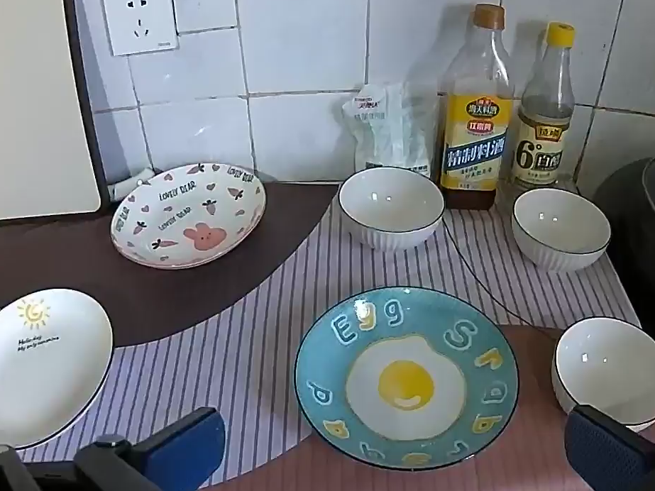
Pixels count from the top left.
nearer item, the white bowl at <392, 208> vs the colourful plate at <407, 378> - The colourful plate.
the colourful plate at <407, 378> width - 7.9 inches.
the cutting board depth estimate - 18.2 inches.
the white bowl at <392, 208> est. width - 4.6 inches.
